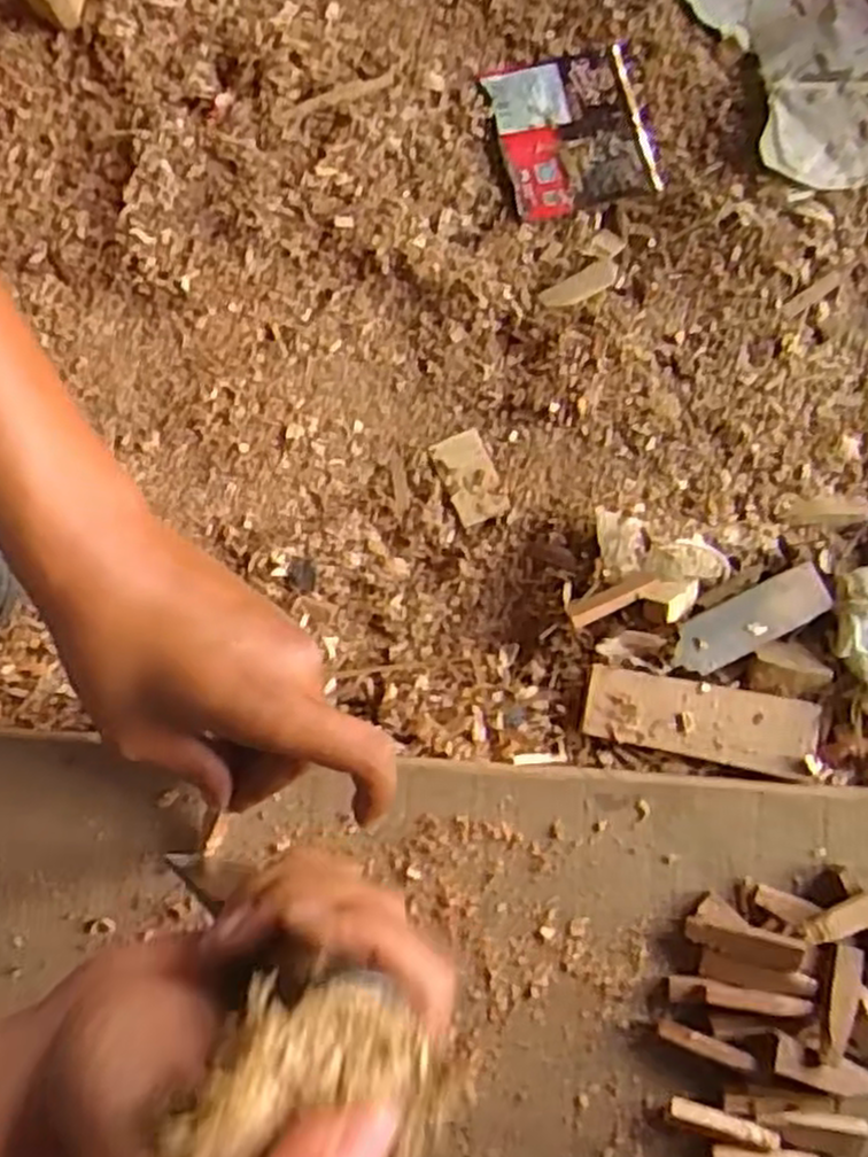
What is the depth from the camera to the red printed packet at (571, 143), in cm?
51.4
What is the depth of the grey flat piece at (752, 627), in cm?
44.4
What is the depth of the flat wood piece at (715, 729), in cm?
43.3
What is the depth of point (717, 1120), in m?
0.375
